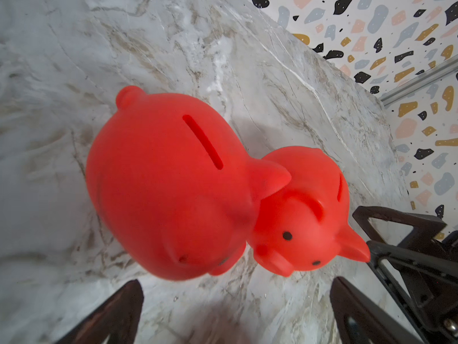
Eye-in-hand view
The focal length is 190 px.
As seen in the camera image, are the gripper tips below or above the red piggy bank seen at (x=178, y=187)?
below
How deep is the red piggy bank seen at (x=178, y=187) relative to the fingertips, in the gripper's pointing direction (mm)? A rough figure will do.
17
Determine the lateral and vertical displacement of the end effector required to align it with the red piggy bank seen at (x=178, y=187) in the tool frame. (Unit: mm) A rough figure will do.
left by 28 and up by 44
